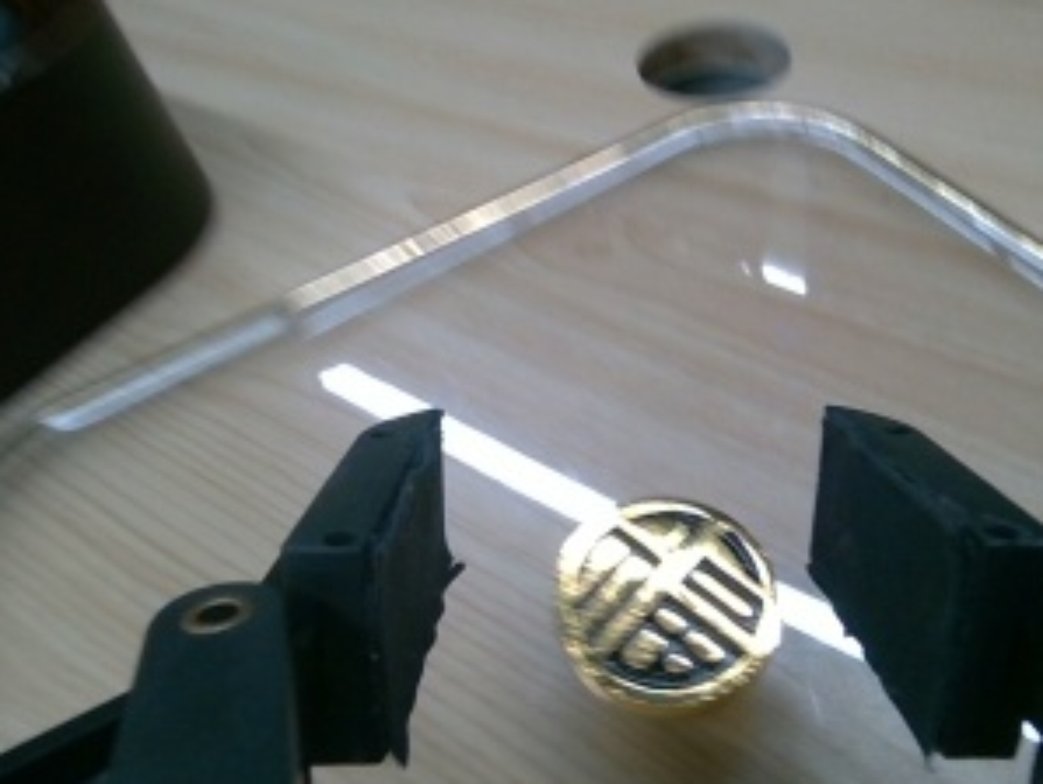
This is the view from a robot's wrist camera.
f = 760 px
Question: Width across the round gold knob, please. Tell me briefly.
Answer: To grasp the round gold knob, the gripper must open about 31mm.

Question: Looking at this photo, what's the depth of the round gold knob? Tell me briefly.
Answer: In camera coordinates, the round gold knob has a depth of 109mm.

